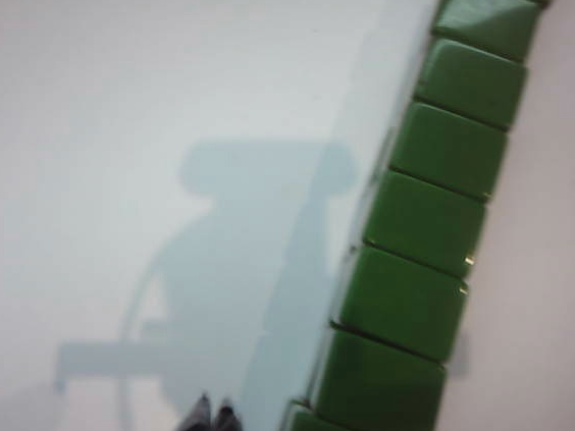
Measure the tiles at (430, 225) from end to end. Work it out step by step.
Actual size ≈ 4.2 cm
Edge pixels: (374, 204), (475, 242)
Size in the image = √((475 − 374)² + (242 − 204)²) = 108 px
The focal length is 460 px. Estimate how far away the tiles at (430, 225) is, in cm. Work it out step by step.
Distance = focal length × actual size / size in the image = 460 × 4.2 / 108 = 17.9 cm
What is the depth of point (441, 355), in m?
0.176
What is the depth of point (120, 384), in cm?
21.7
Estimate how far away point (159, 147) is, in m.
0.241
